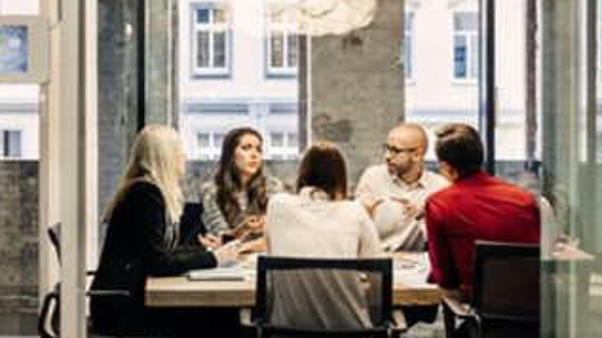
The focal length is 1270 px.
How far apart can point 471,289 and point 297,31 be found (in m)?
4.28

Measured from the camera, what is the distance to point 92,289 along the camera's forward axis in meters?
5.06

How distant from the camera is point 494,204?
199 inches

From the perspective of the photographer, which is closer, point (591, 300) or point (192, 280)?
point (591, 300)

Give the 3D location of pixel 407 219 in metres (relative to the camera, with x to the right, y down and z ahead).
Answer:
(0.54, 0.26, 6.57)

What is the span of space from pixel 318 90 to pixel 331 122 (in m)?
0.24

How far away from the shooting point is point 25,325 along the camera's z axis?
7.23 metres

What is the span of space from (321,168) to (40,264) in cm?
202

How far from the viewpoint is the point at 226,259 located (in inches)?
224

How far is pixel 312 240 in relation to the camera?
4.91 metres

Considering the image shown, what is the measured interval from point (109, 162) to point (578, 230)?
590 centimetres

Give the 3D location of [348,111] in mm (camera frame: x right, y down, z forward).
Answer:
(322, -395, 8759)

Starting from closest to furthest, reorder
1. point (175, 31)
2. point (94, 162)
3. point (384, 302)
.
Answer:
point (384, 302) < point (94, 162) < point (175, 31)

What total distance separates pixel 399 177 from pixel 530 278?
2.40m

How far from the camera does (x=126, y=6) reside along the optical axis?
8331 millimetres

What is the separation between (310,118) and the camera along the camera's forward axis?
883cm

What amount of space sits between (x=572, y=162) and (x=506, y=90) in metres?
6.67

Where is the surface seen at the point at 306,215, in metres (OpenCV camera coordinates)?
(0.02, 0.18, 4.94)

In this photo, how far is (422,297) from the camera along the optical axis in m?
5.13

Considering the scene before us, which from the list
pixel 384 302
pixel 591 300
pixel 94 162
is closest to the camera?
pixel 591 300

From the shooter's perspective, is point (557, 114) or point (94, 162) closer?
point (557, 114)

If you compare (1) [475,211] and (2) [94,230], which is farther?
(2) [94,230]

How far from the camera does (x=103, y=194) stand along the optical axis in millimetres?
8149
